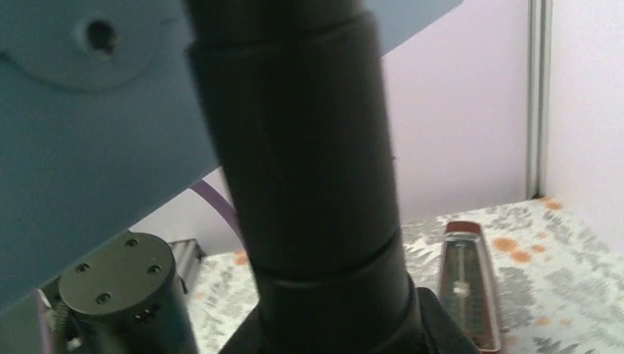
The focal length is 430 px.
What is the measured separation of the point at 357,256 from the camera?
0.06 m

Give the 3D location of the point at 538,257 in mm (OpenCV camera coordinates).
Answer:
(374, 132, 683)

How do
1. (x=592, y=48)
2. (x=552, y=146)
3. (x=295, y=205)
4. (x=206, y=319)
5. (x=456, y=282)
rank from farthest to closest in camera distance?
(x=552, y=146) → (x=206, y=319) → (x=592, y=48) → (x=456, y=282) → (x=295, y=205)

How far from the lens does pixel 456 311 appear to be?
482 mm

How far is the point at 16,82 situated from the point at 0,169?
0.01m

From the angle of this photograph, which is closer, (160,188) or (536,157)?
(160,188)

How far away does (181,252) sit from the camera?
2.982 ft

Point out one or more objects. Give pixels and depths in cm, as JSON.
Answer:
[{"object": "black motor housing", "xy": [123, 311], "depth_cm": 23.0}]

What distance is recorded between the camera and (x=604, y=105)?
61.1cm

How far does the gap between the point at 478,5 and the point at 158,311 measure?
71.8cm

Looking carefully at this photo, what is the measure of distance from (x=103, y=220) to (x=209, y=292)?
740 millimetres

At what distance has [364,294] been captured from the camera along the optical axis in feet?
0.22

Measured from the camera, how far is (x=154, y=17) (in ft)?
0.26

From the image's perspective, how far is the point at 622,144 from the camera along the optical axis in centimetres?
58.7

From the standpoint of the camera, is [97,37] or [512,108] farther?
[512,108]

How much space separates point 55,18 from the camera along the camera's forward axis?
6.9 centimetres

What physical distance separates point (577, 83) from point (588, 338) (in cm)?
39.7

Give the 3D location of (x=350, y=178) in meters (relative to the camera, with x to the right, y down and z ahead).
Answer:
(0.005, 0.000, 0.060)
